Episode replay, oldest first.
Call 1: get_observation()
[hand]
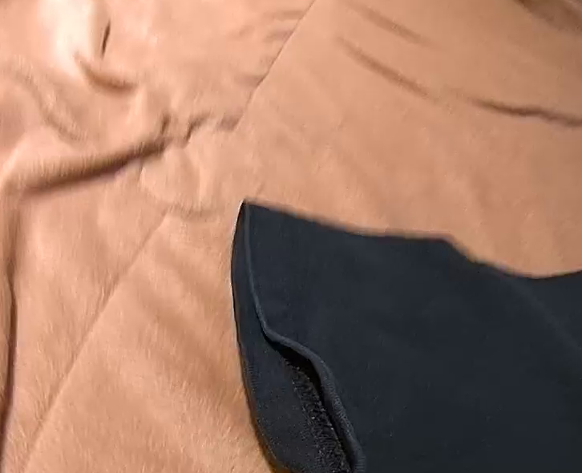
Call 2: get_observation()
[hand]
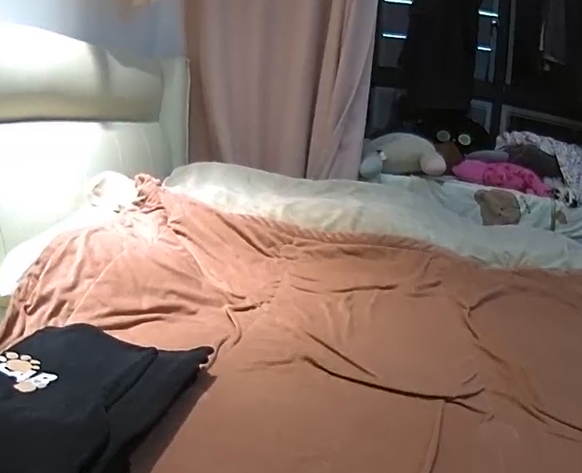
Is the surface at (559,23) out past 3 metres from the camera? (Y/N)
N
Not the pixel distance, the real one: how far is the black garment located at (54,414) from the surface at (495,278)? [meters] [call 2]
1.088
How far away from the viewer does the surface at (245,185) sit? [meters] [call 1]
0.198
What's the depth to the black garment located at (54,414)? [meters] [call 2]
0.474
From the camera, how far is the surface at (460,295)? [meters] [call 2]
1.092
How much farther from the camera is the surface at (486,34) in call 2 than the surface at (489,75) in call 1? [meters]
2.386
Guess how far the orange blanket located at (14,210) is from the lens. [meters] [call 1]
0.164
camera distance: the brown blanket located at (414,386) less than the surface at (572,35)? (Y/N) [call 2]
Y
